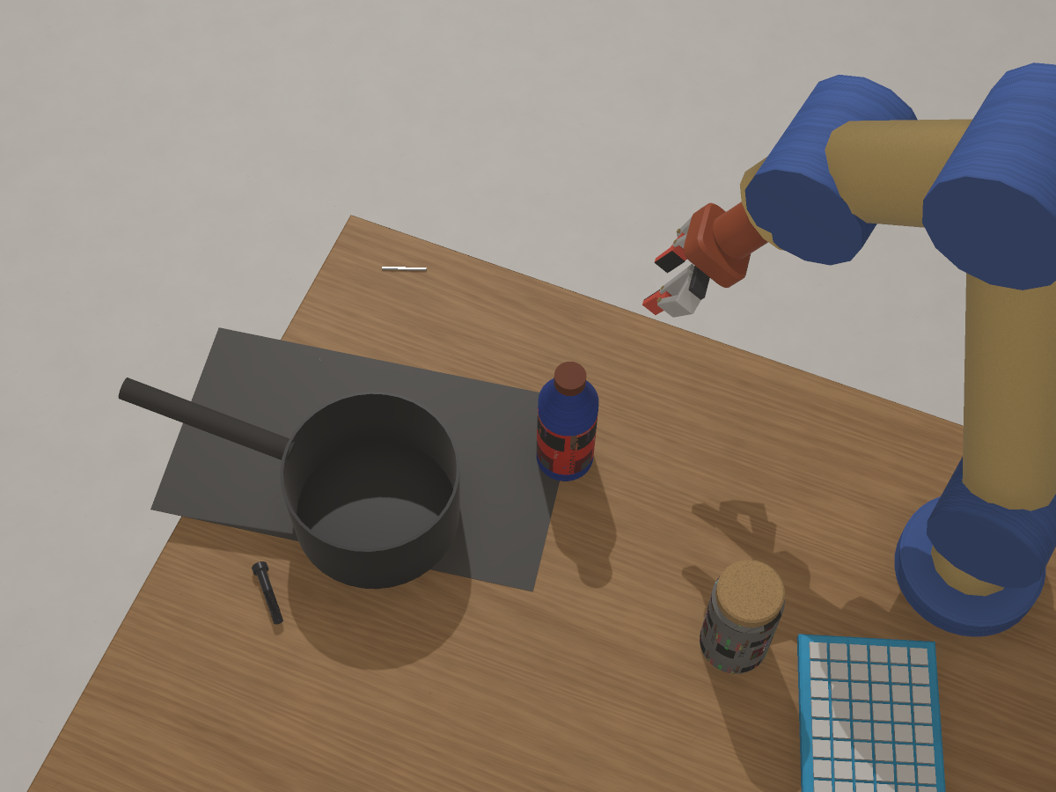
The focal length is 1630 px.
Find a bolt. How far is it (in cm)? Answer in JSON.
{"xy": [267, 590], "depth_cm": 157.2}
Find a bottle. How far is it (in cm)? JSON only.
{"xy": [567, 423], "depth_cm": 154.4}
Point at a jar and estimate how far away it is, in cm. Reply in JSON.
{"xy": [742, 616], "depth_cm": 143.7}
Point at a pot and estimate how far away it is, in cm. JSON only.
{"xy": [351, 480], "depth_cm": 164.0}
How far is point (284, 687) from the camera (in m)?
1.538
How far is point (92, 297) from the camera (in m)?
2.561
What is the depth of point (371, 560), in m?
1.521
